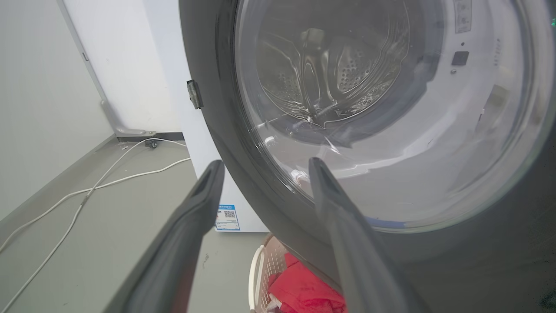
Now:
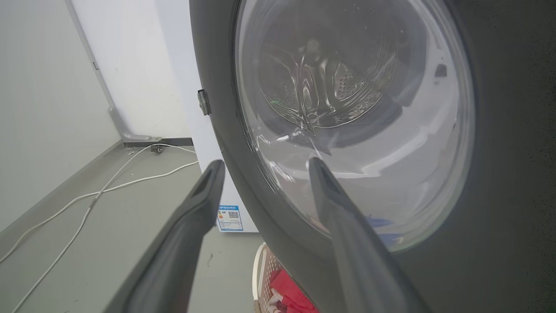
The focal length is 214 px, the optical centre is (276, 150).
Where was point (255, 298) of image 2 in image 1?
[252, 307]
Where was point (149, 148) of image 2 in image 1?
[143, 143]
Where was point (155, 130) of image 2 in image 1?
[150, 124]
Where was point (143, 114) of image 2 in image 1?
[137, 107]
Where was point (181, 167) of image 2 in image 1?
[177, 163]
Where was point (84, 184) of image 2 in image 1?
[76, 180]
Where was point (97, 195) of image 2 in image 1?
[88, 192]
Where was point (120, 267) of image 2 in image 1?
[112, 268]
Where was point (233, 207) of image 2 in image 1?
[229, 206]
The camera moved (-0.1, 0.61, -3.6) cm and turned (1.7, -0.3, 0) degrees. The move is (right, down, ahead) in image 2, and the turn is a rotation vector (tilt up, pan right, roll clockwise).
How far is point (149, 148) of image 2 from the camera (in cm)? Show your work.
Match in image 1: (143, 143)
Lens distortion: small
With the camera's turn undone = (143, 143) rotated by (-1.7, 0.3, 0) degrees = (145, 149)
Disparity in x = 145 - 149 = -4 px, too small to triangulate
Estimated depth ≈ 117.4 cm
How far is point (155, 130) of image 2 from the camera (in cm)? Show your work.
Match in image 1: (150, 124)
Lens distortion: small
With the camera's turn undone = (150, 124) rotated by (-1.7, 0.3, 0) degrees = (152, 130)
Disparity in x = 152 - 155 = -3 px, too small to triangulate
Estimated depth ≈ 114.9 cm
